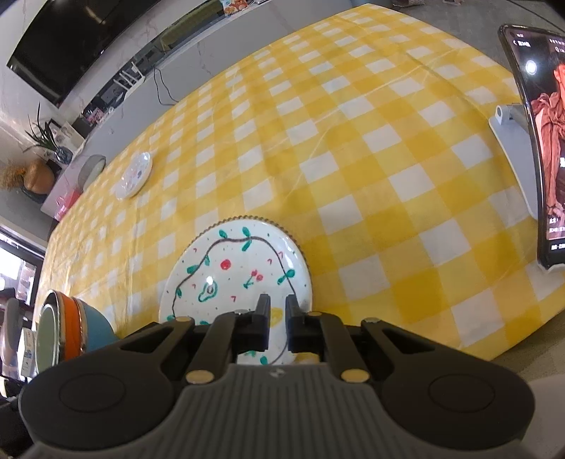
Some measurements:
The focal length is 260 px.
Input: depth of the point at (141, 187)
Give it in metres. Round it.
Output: 0.39
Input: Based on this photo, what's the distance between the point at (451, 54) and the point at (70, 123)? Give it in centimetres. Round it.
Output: 243
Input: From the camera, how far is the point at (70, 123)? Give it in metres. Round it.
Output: 1.52
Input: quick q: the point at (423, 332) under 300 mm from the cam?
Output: Yes
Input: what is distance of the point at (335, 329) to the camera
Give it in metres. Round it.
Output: 0.08
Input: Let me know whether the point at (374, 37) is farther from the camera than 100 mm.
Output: Yes
